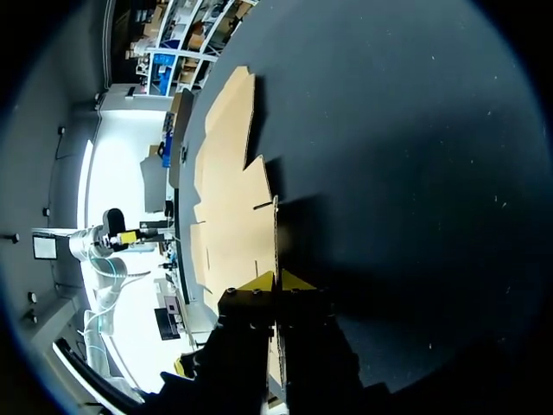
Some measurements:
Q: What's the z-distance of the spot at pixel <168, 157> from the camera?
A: 190 centimetres
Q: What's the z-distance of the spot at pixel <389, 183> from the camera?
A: 7 centimetres
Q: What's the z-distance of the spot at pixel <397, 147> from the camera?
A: 7 centimetres
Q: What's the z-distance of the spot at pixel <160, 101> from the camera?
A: 253 centimetres
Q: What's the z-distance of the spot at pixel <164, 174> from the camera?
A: 252 centimetres
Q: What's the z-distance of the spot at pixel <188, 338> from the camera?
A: 221 centimetres
